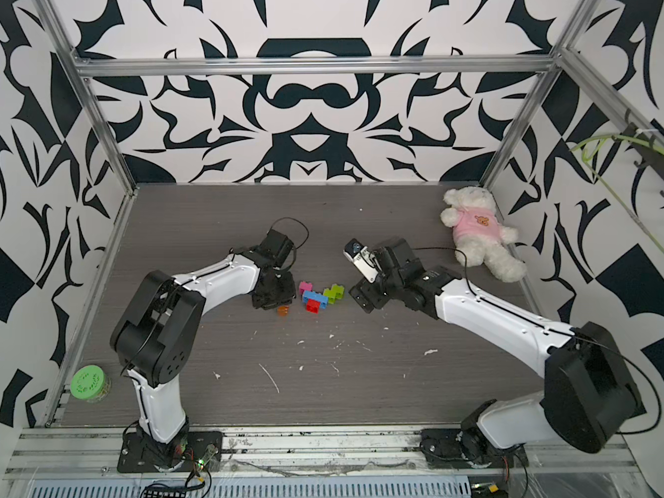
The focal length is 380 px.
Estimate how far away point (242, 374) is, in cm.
85.8
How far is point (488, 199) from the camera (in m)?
1.048
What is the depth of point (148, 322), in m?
0.522
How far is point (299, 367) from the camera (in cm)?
86.4
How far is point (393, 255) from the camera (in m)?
0.672
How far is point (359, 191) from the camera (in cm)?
125.7
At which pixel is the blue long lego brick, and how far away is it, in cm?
(323, 300), 93.8 cm
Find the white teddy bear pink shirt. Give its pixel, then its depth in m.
(469, 212), 1.043 m
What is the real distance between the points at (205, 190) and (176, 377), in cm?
79.0
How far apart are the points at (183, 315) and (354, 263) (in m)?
0.411
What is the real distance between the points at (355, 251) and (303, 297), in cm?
23.0
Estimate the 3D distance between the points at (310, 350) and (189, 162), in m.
0.693
